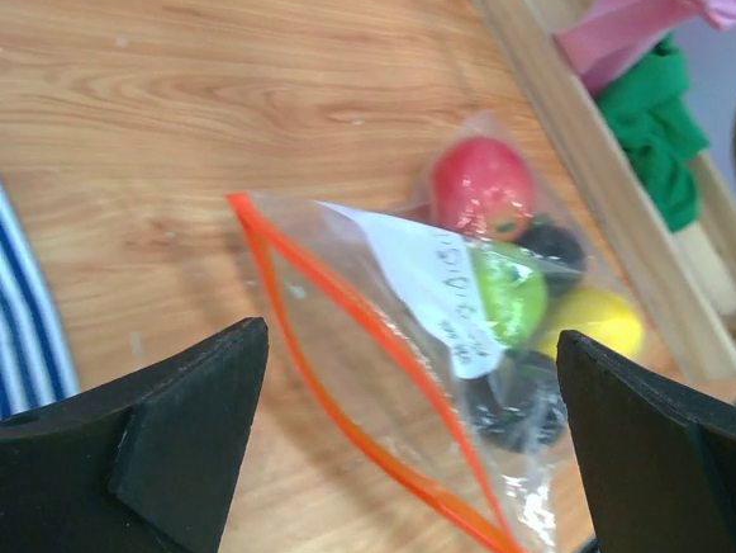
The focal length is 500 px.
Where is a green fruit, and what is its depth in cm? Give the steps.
Location: (511, 280)
Edge pixels: (501, 243), (525, 340)
Apparent span = sqrt((525 - 501)^2 + (340 - 243)^2) = 100 px
Real span: about 6.1 cm
Distance = focal length * real span / apparent span = 500 * 6.1 / 100 = 30.5 cm
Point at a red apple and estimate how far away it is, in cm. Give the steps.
Location: (483, 185)
Edge pixels: (430, 188), (533, 188)
Apparent span = 533 - 430 = 103 px
Real span: about 7.5 cm
Distance = focal length * real span / apparent span = 500 * 7.5 / 103 = 36.4 cm
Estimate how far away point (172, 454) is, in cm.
9.3
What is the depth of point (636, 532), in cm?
9.5
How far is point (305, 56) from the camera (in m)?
0.39
